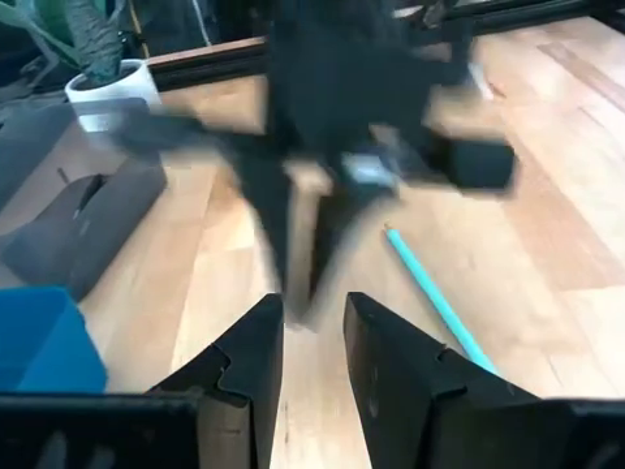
Depth check: which is nearer the camera, the point at column 491, row 171 or the loose pencil located at column 439, row 300?
point at column 491, row 171
Depth check: which is nearer the camera, the point at column 416, row 173 or the point at column 547, row 239?
point at column 416, row 173
Depth check: which is nearer the camera, the point at column 611, row 296 or the point at column 8, row 106?
point at column 611, row 296
Depth check: which is nearer the camera, the point at column 587, row 269 or the point at column 386, row 194?
point at column 386, row 194
The point at column 416, row 173 from the point at column 547, row 239, distance? Report lengths in centimetres.
13.5
